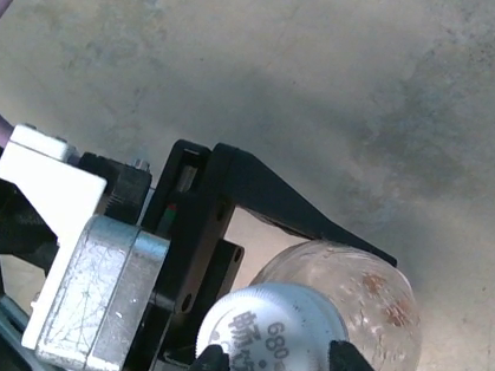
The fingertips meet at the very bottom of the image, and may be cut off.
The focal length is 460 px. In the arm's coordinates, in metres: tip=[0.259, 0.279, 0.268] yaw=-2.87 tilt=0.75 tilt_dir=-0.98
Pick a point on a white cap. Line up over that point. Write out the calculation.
White cap: pixel (271, 369)
Spot straight below the gripper: (284, 366)
Error right in the image ≈ -0.003 m
Error up in the image ≈ -0.001 m
Image right, in the arm's axes = (cos(yaw), sin(yaw)) = (cos(-2.87), sin(-2.87)) = (-0.963, -0.268)
Image up, in the arm's axes = (-sin(yaw), cos(yaw)) = (0.268, -0.963)
Move = error right · image right + error up · image up = -0.003 · (-0.963, -0.268) + (-0.001) · (0.268, -0.963) = (0.003, 0.002) m
New position = tip + move = (0.259, 0.279) + (0.003, 0.002) = (0.262, 0.281) m
Distance to move = √(0.003² + 0.002²) = 0.004 m
Lined up to begin with (within 0.02 m)? 0.004 < 0.02, so yes
